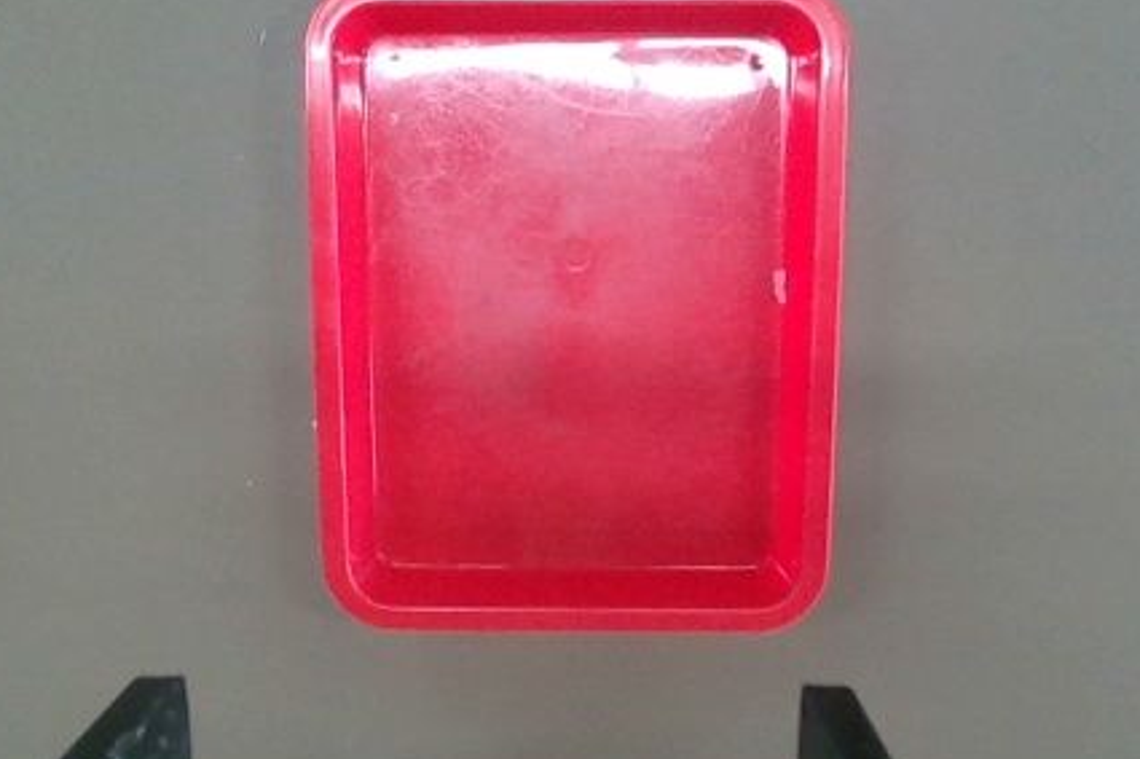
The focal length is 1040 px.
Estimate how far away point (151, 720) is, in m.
0.14
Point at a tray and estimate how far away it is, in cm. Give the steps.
Position in the image: (580, 175)
Edge pixels: (315, 303), (838, 303)
Span in the image = 838 − 315 = 523 px
Physical span ≈ 26.4 cm
Depth = focal length × physical span ÷ span in the image = 1040 × 26.4 ÷ 523 = 52.5 cm
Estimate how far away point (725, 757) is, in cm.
58.8
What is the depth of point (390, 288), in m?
0.55
